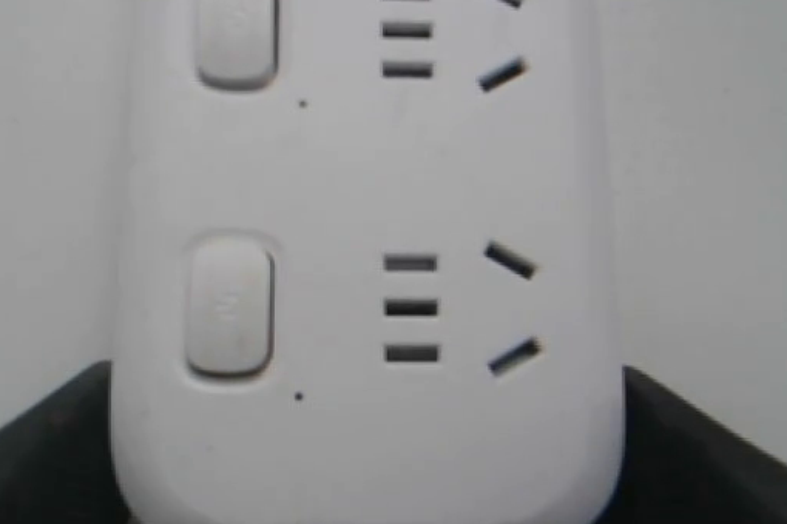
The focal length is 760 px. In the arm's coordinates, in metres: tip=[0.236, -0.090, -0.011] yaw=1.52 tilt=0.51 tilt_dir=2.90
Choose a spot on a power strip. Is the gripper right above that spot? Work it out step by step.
Power strip: pixel (368, 355)
Where the gripper would land: (370, 453)
Gap right in the picture ≈ -0.004 m
Gap up in the picture ≈ 0.015 m
Picture right, in the arm's axes = (cos(yaw), sin(yaw)) = (cos(1.52), sin(1.52)) = (0.051, 0.999)
Picture up, in the arm's axes = (-sin(yaw), cos(yaw)) = (-0.999, 0.051)
Move = gap right × picture right + gap up × picture up = -0.004 × (0.051, 0.999) + 0.015 × (-0.999, 0.051) = (-0.015, -0.003) m
Target = tip + move = (0.236, -0.090) + (-0.015, -0.003) = (0.221, -0.093) m
Distance to move = √((-0.015)² + (-0.003)²) = 0.015 m
Lined up (within 0.02 m)? 0.015 < 0.02, so yes
